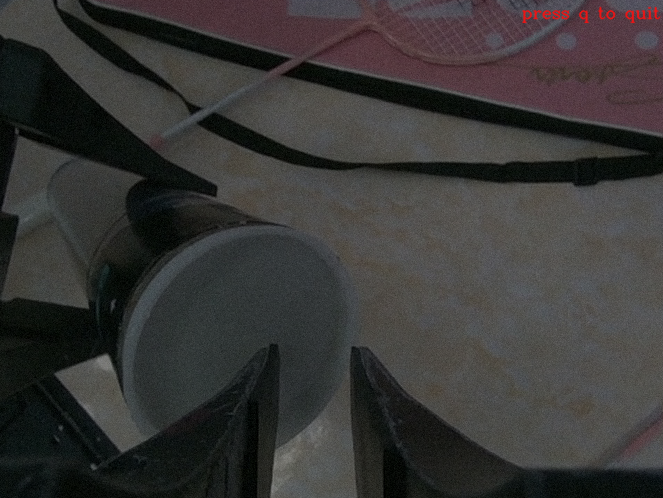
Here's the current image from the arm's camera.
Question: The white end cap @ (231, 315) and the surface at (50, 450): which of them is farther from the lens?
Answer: The surface at (50, 450)

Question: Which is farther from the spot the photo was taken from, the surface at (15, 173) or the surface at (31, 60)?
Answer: The surface at (15, 173)

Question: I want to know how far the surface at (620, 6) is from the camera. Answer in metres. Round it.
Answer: 0.50 meters

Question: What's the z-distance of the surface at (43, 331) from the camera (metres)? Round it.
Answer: 0.21 meters

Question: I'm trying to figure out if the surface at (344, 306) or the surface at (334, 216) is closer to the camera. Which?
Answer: The surface at (344, 306)

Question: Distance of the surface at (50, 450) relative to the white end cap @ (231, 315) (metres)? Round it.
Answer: 0.38 meters

